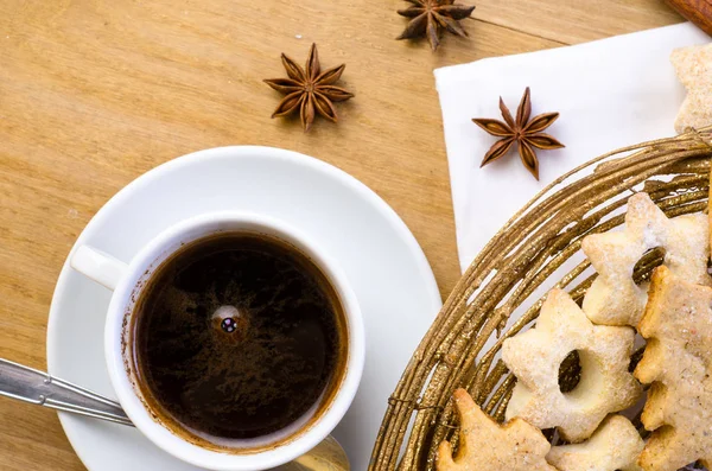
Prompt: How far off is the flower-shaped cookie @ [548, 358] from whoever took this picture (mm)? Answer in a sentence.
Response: It's 329 millimeters away.

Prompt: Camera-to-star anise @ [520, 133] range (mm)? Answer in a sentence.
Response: The star anise @ [520, 133] sits about 386 millimeters away.

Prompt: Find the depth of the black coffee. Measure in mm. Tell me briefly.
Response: 360 millimeters from the camera.

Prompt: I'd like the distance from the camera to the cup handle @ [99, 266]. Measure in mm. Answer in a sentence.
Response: The depth is 338 millimeters.

